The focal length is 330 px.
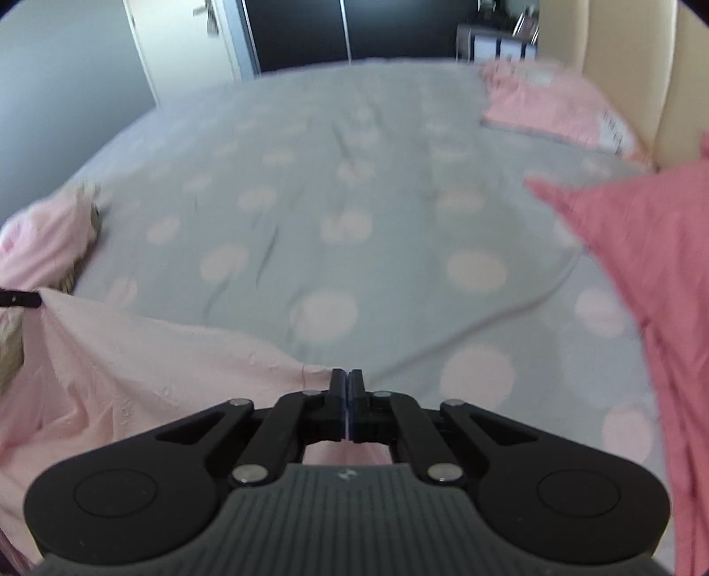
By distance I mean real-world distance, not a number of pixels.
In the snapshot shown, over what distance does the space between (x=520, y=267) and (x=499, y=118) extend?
0.48m

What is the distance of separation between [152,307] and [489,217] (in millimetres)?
473

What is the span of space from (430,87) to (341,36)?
141.7 cm

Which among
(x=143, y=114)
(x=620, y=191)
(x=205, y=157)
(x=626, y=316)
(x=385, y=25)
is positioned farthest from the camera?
(x=143, y=114)

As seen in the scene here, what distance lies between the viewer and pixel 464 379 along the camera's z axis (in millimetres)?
284

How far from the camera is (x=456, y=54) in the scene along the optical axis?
5.412 ft

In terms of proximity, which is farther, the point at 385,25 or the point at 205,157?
the point at 385,25

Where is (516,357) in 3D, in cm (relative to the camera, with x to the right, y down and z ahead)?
(16.1, 5.7, 29.0)

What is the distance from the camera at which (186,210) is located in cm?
52.6

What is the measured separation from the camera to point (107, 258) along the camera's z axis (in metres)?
0.47

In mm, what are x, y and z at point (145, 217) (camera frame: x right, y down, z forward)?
(-395, -156, 539)

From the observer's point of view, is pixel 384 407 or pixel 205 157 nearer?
pixel 384 407

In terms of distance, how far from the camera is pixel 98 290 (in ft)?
1.39

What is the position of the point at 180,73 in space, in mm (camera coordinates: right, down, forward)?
(-1312, -1727, 1870)

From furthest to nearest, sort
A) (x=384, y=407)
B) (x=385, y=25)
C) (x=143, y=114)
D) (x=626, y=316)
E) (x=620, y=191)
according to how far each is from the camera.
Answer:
(x=143, y=114) > (x=385, y=25) > (x=620, y=191) > (x=626, y=316) > (x=384, y=407)

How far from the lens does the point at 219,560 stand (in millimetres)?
34

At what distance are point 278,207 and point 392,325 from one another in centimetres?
27.7

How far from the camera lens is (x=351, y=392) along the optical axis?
0.355ft

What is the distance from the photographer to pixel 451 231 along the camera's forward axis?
411mm

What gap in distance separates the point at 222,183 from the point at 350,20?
190.8 cm

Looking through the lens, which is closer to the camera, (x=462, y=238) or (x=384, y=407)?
(x=384, y=407)

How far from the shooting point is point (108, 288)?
0.42 metres

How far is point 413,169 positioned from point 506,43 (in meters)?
1.25
